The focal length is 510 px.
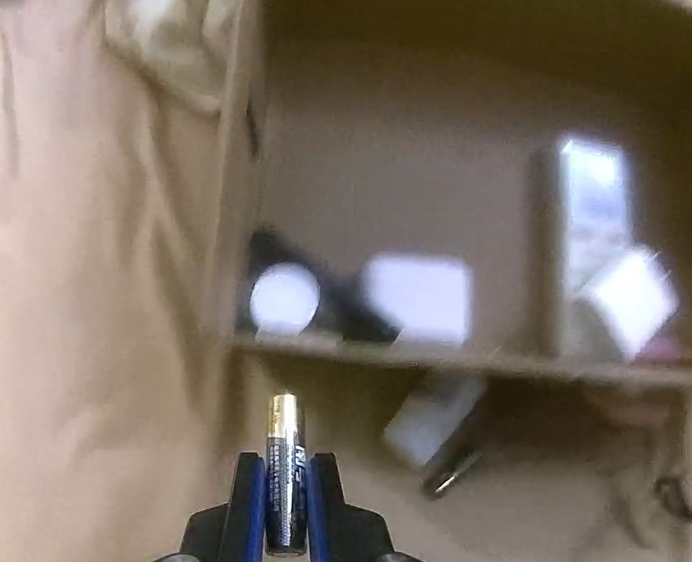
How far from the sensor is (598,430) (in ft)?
0.770

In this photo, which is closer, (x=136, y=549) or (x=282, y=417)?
(x=282, y=417)

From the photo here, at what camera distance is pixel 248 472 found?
10.6 cm

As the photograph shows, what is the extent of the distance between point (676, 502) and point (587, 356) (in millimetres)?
105

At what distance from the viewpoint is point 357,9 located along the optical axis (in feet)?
0.791

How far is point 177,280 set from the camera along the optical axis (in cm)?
23.6

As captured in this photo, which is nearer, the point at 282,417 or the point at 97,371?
the point at 282,417

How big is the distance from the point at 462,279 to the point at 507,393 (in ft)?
0.193

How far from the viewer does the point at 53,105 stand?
0.275 metres

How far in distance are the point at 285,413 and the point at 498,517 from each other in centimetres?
15.0

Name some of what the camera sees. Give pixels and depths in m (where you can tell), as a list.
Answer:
- white-capped jar [283,299]: 0.199 m
- small dark battery [286,465]: 0.110 m
- cardboard box [505,361]
- white case [418,299]: 0.234 m

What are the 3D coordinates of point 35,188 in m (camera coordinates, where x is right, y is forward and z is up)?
(-0.174, 0.249, 0.057)

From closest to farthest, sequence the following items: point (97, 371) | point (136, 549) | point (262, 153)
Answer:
point (136, 549)
point (97, 371)
point (262, 153)

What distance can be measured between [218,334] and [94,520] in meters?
0.122

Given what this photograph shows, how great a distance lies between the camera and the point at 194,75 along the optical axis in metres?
0.273

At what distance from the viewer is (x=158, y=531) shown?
0.619 ft

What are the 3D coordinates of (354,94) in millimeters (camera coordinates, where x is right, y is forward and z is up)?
(6, 264, 101)

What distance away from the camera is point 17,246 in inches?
9.23
